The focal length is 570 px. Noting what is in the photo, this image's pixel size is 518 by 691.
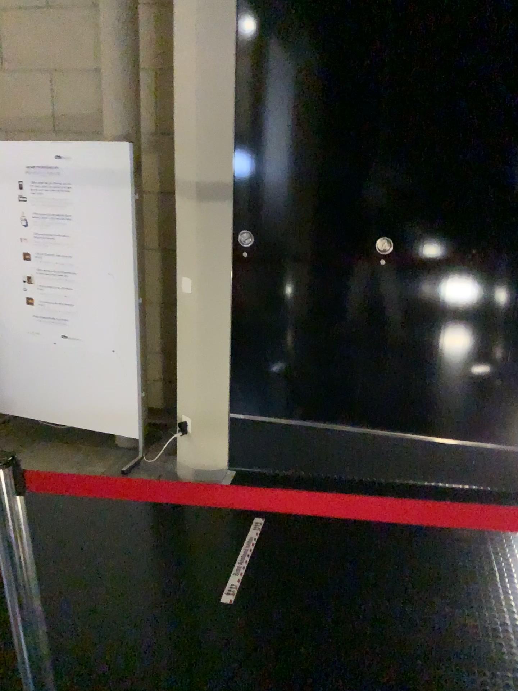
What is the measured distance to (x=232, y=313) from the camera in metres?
3.04

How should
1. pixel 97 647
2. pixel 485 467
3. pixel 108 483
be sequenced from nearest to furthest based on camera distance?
pixel 108 483, pixel 97 647, pixel 485 467

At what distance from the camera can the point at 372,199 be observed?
8.95ft

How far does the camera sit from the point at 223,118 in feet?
9.19

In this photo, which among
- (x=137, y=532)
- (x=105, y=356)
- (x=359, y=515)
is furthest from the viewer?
(x=105, y=356)

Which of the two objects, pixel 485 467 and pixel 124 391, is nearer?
pixel 485 467

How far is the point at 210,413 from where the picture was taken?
10.6 feet

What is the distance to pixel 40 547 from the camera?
8.33 feet

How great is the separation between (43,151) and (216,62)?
4.25 ft

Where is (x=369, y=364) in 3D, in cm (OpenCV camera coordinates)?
(57, 14, 291)

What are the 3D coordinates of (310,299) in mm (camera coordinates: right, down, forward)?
(267, -195, 2912)

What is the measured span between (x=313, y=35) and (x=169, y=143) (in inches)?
38.7

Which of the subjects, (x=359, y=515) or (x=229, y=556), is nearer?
(x=359, y=515)

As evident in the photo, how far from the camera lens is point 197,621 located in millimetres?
2131

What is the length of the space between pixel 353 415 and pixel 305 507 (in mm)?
1909

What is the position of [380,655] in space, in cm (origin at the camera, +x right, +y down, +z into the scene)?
(42, 109, 195)

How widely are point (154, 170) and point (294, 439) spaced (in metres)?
1.79

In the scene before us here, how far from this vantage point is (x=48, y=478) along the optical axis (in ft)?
3.92

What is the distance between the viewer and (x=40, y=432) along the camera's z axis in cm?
404

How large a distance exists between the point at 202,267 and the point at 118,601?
1.64 metres

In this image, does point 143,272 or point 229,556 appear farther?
point 143,272

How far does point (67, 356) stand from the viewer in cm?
373

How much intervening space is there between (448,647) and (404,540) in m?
0.62
